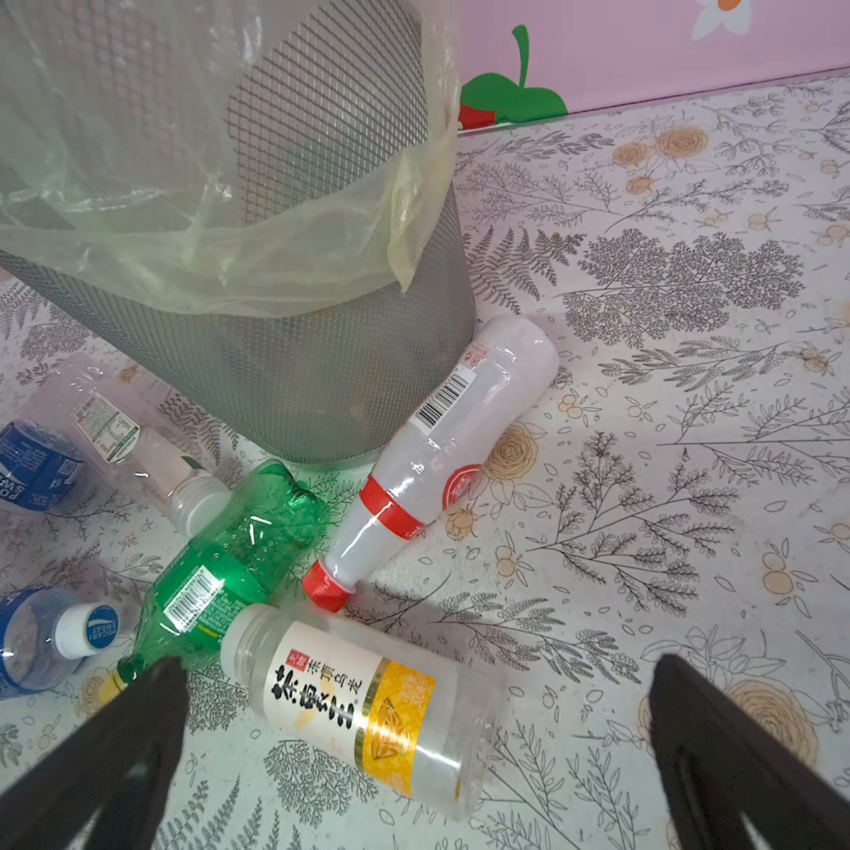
**Question:** Is the gripper located right or left of the yellow-labelled bottle at (357, 699) in the camera view?
**Answer:** right

**Question:** Which side of the image would the green bottle at (233, 568) move toward on its way to the red-capped whitish bottle at (431, 465), the left or the right?
**Answer:** right

**Question:** In this gripper-camera shot, is the Pocari Sweat bottle at (35, 465) positioned more than 300 millimetres from the fingertips, measured point to point? Reply YES or NO.
**Answer:** YES

**Question:** Answer farther or closer: relative to the camera, which way must the Pocari Sweat bottle at (35, 465) move to reach the yellow-labelled bottle at (357, 699)?
**Answer:** closer

**Question:** Image-space vertical direction needed to move the yellow-labelled bottle at (357, 699) onto the red-capped whitish bottle at (431, 465): up or down?
**Answer:** up

